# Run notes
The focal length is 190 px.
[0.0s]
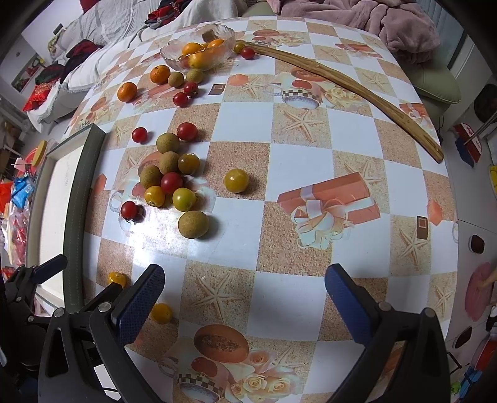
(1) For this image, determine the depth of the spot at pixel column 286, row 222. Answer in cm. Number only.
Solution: 16.7
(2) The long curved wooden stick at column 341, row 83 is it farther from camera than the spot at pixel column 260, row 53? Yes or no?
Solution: No.
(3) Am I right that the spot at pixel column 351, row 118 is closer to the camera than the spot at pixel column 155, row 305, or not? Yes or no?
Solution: No.
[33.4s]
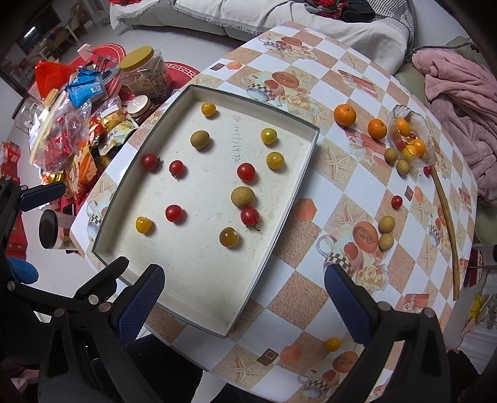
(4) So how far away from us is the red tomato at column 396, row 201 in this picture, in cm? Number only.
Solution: 22.7
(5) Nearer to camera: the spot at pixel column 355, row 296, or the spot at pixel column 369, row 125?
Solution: spot at pixel column 355, row 296
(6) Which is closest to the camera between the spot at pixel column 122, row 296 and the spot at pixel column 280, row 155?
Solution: spot at pixel column 122, row 296
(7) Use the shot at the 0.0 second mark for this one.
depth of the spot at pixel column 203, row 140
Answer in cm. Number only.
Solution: 20.2
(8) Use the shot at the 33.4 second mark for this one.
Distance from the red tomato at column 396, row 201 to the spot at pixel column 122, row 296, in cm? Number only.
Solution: 33.9
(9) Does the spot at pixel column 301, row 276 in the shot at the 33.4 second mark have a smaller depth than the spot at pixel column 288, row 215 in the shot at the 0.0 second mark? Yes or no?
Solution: No.
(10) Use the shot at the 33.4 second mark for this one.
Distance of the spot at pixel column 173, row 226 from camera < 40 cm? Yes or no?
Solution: Yes.
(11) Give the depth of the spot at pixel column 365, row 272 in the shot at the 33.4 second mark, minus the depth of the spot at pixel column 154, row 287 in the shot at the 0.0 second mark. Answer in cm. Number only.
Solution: 12.8
